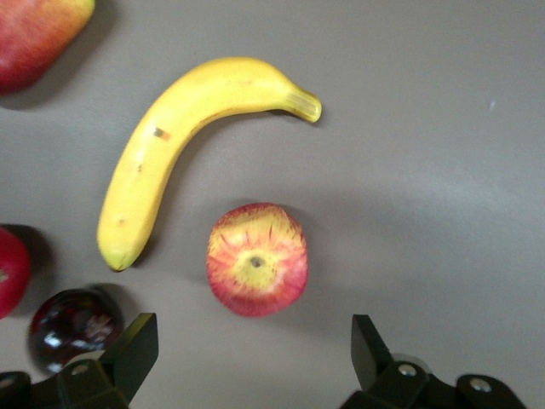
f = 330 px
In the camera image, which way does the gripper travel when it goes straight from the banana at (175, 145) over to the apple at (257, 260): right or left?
right
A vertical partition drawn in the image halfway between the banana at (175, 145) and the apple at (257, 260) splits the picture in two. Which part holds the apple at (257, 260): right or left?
right
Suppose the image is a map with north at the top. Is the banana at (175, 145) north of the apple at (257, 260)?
yes
